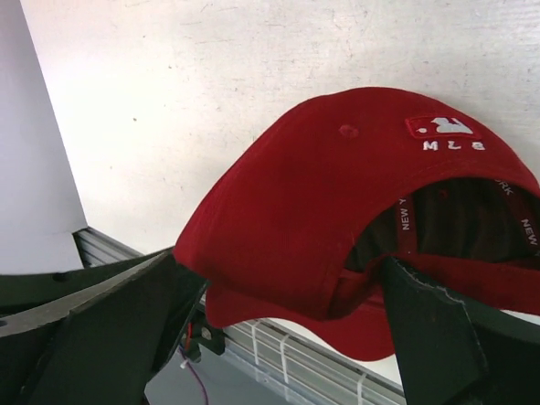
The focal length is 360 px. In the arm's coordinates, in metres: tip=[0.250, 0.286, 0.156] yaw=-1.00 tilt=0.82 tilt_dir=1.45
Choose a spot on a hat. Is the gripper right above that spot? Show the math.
Hat: at (370, 174)
Spot straight below the gripper: (277, 264)
Offset right in the picture ~ 0.018 m
Offset up in the picture ~ 0.034 m
Picture right, in the arm's axes = (cos(yaw), sin(yaw)) = (cos(-1.00), sin(-1.00)) = (0.540, -0.841)
Picture up, in the arm's axes = (-sin(yaw), cos(yaw)) = (0.841, 0.540)
Move = offset right * picture right + offset up * picture up = 0.018 * (0.540, -0.841) + 0.034 * (0.841, 0.540) = (0.038, 0.003) m
Goal = tip + move = (0.250, 0.286) + (0.038, 0.003) = (0.288, 0.289) m
Distance to move = sqrt(0.038**2 + 0.003**2) = 0.038 m
Lined up (within 0.02 m)? 0.038 >= 0.02, so no
